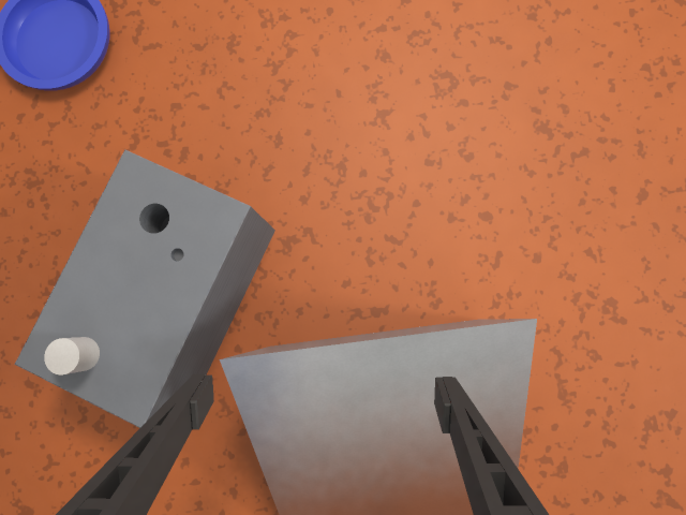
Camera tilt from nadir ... 7°
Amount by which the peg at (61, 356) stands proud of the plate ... 1.4 cm
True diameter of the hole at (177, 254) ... 0.5 cm
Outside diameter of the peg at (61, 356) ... 1.3 cm
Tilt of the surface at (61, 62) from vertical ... 90°
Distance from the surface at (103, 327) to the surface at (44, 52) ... 17.0 cm
